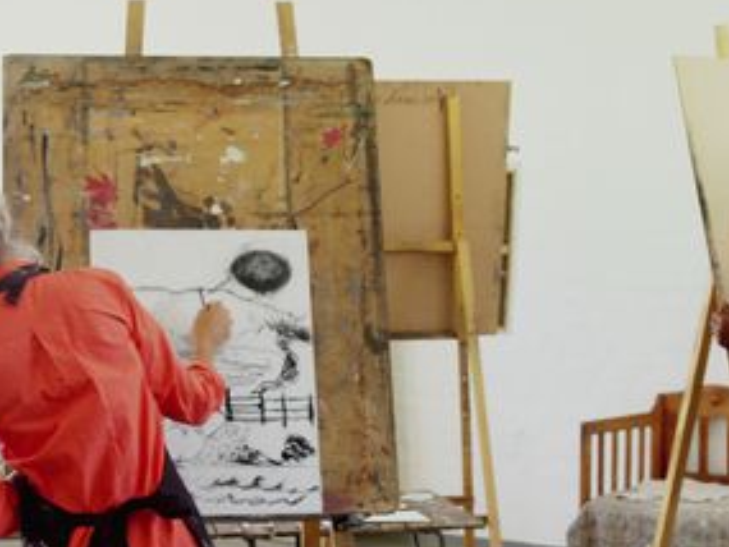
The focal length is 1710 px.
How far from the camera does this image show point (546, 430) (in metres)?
7.20

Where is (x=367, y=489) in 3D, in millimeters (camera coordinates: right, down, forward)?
(5, 424, 3362)

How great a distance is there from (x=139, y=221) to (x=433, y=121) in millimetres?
1854

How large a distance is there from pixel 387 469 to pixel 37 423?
3.39 ft

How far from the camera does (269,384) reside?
3311mm

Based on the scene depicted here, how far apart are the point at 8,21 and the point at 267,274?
5.54 meters

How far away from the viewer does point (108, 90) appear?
3472 mm

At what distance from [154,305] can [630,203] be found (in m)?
3.96

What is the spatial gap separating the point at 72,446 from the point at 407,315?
2368 millimetres

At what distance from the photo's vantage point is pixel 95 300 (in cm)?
256

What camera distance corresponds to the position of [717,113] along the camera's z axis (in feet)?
12.5

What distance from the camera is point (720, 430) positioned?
22.3 feet

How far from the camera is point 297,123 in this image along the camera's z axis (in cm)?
350

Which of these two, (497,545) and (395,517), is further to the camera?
(497,545)

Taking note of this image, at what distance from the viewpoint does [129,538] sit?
257 centimetres

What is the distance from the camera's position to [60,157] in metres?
3.42

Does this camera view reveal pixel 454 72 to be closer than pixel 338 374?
No

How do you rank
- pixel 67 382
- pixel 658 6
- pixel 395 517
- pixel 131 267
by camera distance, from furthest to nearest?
pixel 658 6, pixel 395 517, pixel 131 267, pixel 67 382

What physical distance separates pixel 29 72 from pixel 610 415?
409cm

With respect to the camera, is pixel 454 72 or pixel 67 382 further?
pixel 454 72

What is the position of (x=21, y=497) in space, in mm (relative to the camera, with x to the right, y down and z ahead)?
(-520, 340, 2568)

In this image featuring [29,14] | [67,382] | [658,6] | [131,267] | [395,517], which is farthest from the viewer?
[29,14]

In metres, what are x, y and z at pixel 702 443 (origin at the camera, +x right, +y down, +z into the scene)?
(1.33, 0.67, 6.86)
